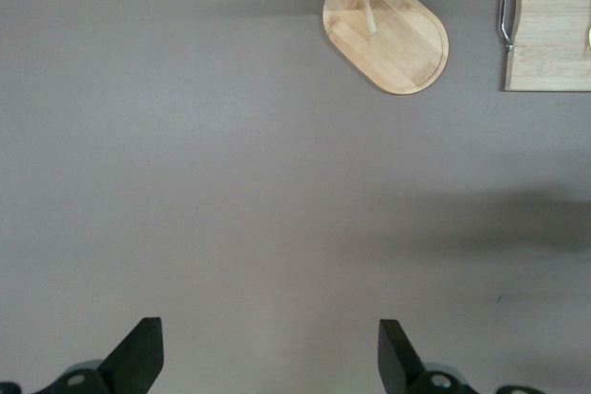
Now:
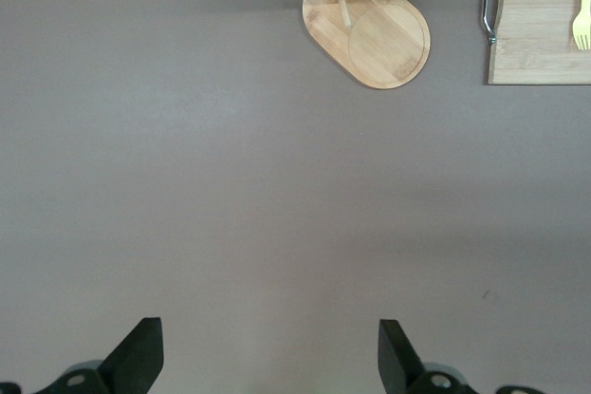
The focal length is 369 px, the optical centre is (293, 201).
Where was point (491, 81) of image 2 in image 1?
[508, 87]
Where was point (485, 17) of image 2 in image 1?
[502, 25]
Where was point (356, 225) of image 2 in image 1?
[372, 228]
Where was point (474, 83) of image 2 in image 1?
[491, 89]
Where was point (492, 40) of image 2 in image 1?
[510, 47]
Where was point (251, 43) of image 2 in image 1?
[271, 47]
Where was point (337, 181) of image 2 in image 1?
[354, 185]
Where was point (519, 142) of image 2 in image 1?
[534, 148]
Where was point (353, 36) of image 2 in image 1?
[372, 42]
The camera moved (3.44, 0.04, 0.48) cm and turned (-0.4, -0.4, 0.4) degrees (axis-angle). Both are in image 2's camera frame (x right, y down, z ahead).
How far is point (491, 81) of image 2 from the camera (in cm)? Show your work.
In image 1: (508, 87)
Lens distortion: small
Corrected for the turn = (508, 87) rotated by (0.4, 0.4, -0.4) degrees = (511, 82)
Shift in x = 511 − 491 = 20 px
Pixels from centre = 511 − 293 = 218 px
Depth = (focal length × move right − pixels from centre × move ahead) / shift = (369 × 3.44 − 218 × 0.48) / 20 = (1269.36 − 104.64) / 20 = 1164.72 / 20 = 58.2 cm
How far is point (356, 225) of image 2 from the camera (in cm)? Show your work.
In image 1: (372, 228)
Lens distortion: small
Corrected for the turn = (372, 228) rotated by (0.4, 0.4, -0.4) degrees = (375, 225)
Shift in x = 375 − 356 = 19 px
Pixels from centre = 375 − 293 = 82 px
Depth = (focal length × move right − pixels from centre × move ahead) / shift = (369 × 3.44 − 82 × 0.48) / 19 = (1269.36 − 39.36) / 19 = 1230 / 19 = 64.7 cm
